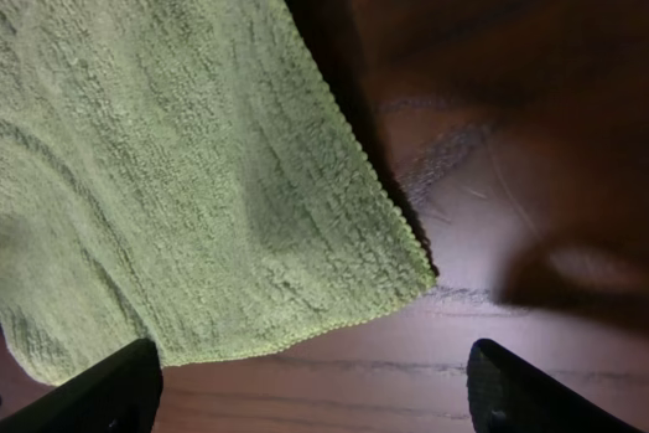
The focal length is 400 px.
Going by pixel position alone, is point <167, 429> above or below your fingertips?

In the picture, point <167, 429> is below the fingertips.

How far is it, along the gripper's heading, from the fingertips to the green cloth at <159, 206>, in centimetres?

About 7.5 cm, forward only.

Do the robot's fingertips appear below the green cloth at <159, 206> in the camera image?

Yes.

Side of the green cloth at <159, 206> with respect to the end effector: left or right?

I'd say left.

